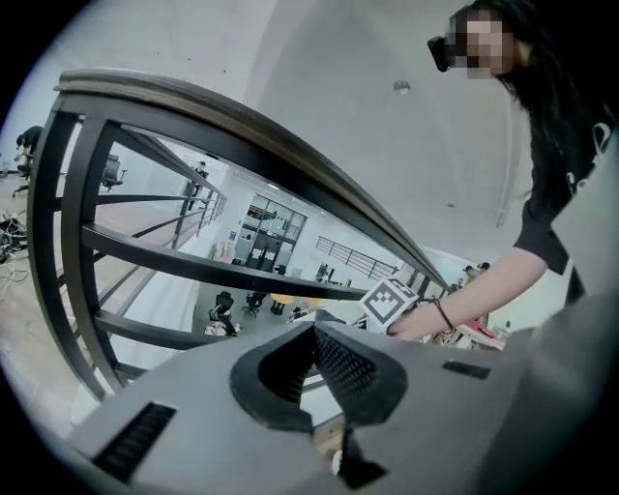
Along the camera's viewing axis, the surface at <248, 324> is 456.6 centimeters out.
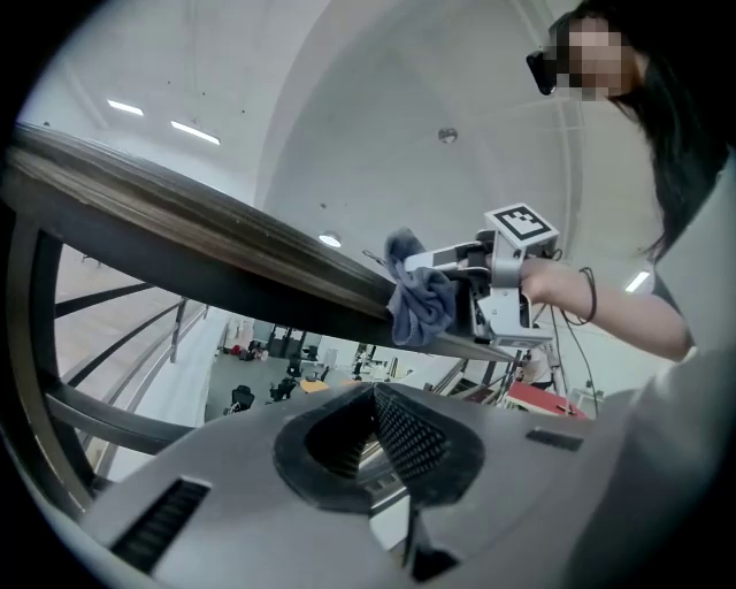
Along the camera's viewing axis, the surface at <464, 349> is 49.2 centimeters out.
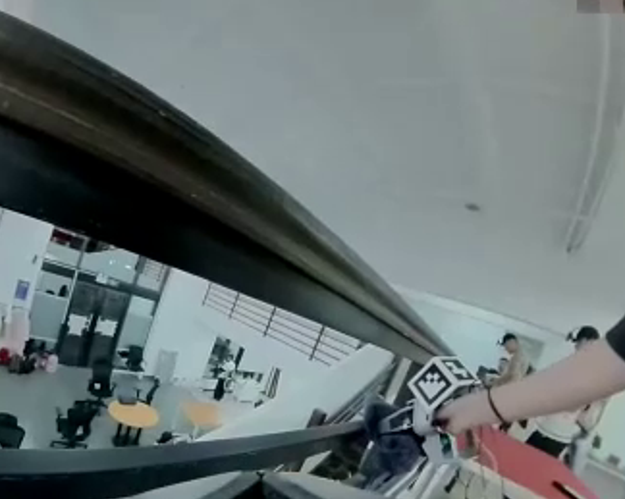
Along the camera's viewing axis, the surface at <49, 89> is 9.9 centimeters out.
